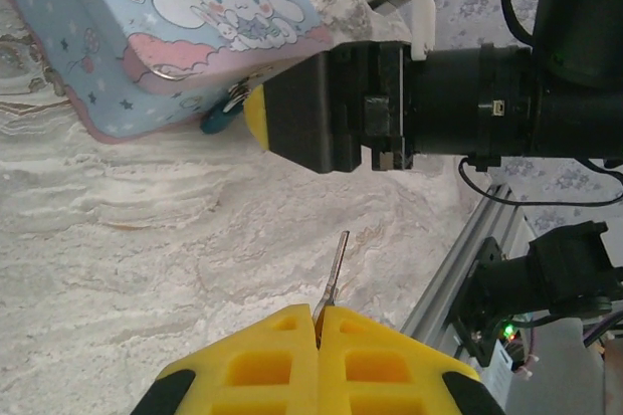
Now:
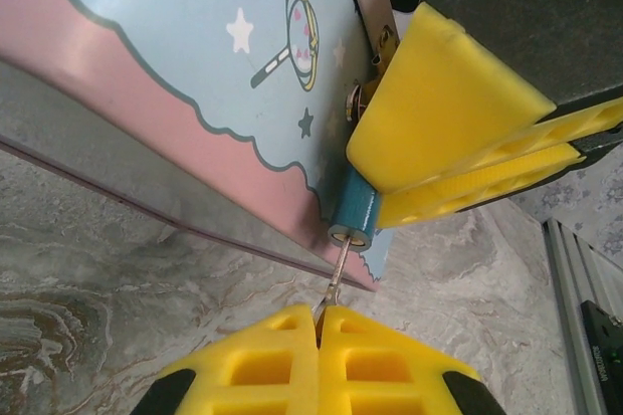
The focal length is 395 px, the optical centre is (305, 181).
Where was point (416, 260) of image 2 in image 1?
hidden
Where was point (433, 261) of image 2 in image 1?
hidden
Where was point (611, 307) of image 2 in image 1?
[508, 254]
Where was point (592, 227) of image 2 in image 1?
[533, 201]
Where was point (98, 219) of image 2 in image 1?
hidden
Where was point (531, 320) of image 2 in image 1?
[439, 221]
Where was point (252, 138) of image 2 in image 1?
moved
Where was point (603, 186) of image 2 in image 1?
[556, 171]
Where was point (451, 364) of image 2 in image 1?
on the gripper
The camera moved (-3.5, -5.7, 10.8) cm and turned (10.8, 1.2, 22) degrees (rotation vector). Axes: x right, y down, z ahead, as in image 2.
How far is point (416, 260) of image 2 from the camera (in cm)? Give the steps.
Same point in image 1: hidden, so can't triangulate
Depth by eye ≈ 34.5 cm
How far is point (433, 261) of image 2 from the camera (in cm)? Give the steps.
Same point in image 1: hidden, so can't triangulate
Depth by eye ≈ 35.8 cm
